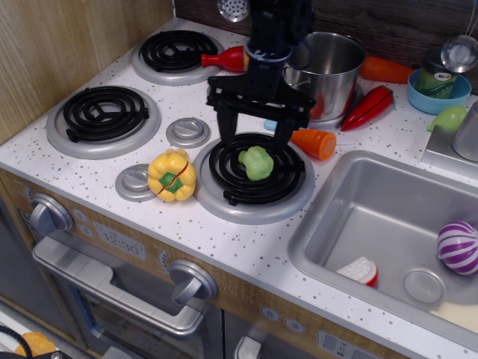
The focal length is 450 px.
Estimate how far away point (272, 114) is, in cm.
43.2
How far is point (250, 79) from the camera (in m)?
0.403
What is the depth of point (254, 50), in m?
0.382
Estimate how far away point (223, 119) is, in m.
0.438
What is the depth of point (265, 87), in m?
0.405
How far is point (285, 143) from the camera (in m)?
0.442
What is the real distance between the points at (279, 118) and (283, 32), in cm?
9.2
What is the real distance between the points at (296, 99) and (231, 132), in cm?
8.1
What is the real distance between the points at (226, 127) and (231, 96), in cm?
3.0
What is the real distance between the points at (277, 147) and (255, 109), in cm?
4.5
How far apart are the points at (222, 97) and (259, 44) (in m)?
0.070
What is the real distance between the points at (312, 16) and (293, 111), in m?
0.086
